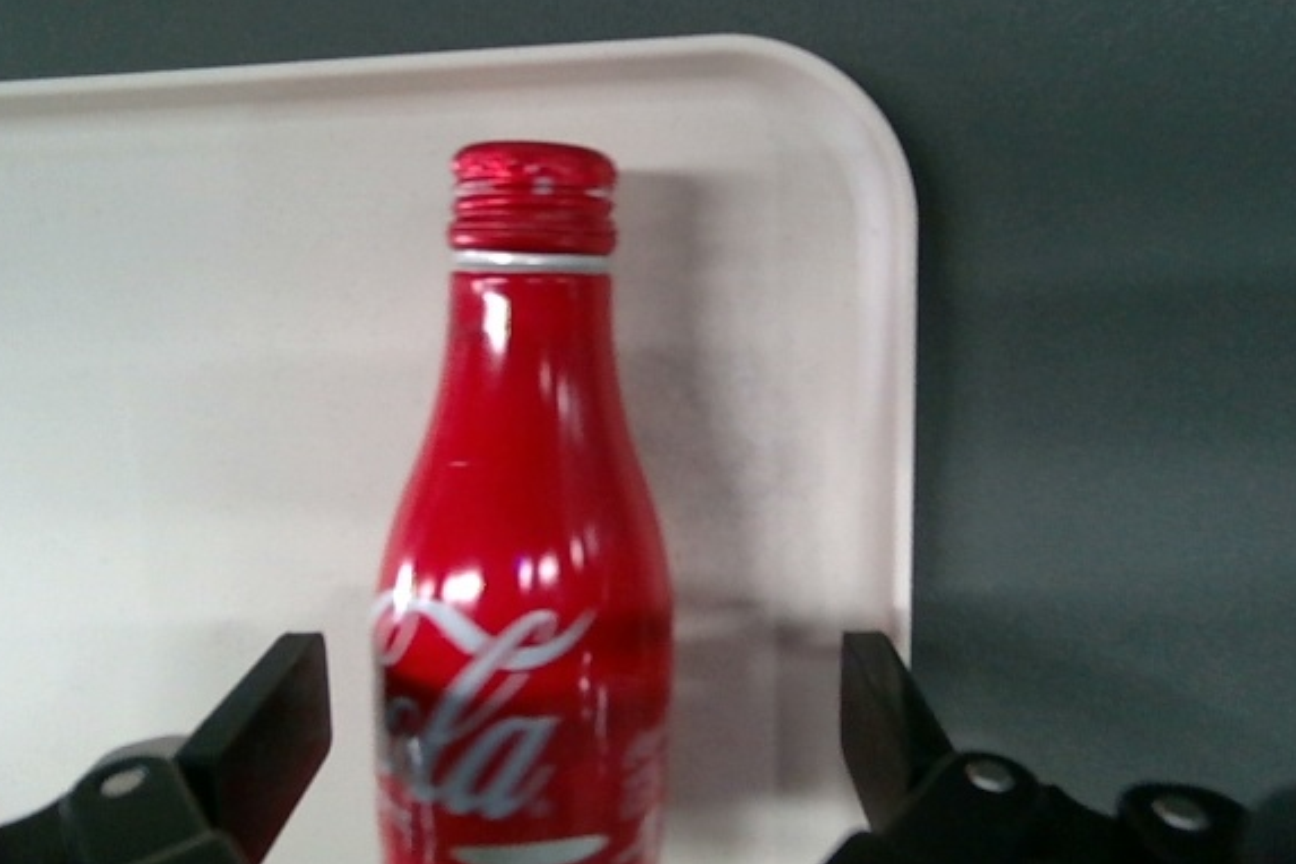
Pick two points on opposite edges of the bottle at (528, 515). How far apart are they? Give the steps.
Real size ≈ 4.6 cm
Edges: (399, 515), (654, 515)
Size in the image = 654 - 399 = 255 px
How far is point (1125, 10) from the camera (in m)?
0.161
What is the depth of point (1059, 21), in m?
0.163
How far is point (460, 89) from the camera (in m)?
0.185
